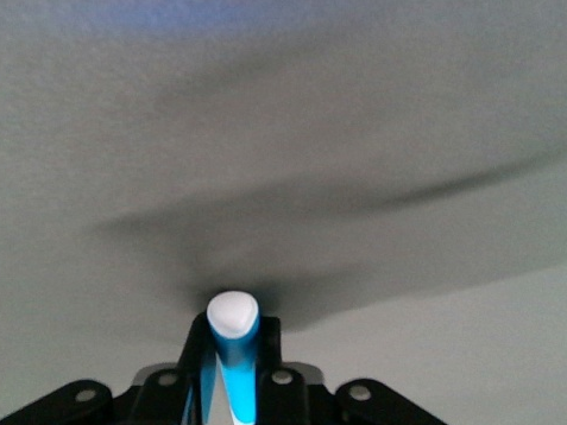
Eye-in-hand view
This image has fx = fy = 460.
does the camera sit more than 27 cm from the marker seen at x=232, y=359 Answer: Nope
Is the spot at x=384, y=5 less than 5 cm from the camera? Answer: Nope
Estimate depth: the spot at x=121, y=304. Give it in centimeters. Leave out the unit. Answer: 14.5
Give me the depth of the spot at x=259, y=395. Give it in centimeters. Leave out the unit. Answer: 11.3
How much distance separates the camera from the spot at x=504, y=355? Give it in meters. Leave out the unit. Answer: 0.211
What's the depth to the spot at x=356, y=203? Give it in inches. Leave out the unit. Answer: 4.6
